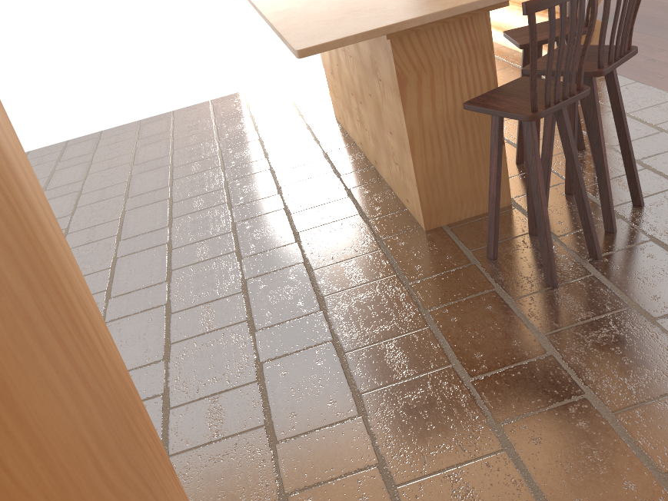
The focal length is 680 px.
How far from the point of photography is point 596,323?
9.52ft

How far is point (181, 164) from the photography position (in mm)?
5973

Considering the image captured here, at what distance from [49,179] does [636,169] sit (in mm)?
5177

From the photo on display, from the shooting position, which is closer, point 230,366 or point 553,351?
point 553,351

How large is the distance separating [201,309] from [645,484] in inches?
92.5

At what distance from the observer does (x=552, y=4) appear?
2.57 m

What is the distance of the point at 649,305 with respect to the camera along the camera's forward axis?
9.60ft

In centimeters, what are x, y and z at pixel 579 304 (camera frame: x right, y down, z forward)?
(109, 24, 304)

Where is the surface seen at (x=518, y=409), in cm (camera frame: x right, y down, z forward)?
(69, 60, 258)

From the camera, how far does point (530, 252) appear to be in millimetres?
3493

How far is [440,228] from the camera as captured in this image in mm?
3921

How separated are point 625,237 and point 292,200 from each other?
2215 mm

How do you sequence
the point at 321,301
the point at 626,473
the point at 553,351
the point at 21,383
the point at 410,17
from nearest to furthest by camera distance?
the point at 21,383, the point at 626,473, the point at 553,351, the point at 410,17, the point at 321,301

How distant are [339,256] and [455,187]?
77cm

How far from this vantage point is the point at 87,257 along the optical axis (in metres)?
4.68

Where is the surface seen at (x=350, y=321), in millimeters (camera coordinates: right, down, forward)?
(82, 345, 3321)

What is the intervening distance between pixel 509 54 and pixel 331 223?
11.1ft

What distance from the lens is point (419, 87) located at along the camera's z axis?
3550mm

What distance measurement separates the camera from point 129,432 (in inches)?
30.5

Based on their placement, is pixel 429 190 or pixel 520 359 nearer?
pixel 520 359

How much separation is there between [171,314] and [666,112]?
351 centimetres

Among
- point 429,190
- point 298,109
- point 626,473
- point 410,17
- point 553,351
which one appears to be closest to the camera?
point 626,473

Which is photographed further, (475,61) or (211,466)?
(475,61)
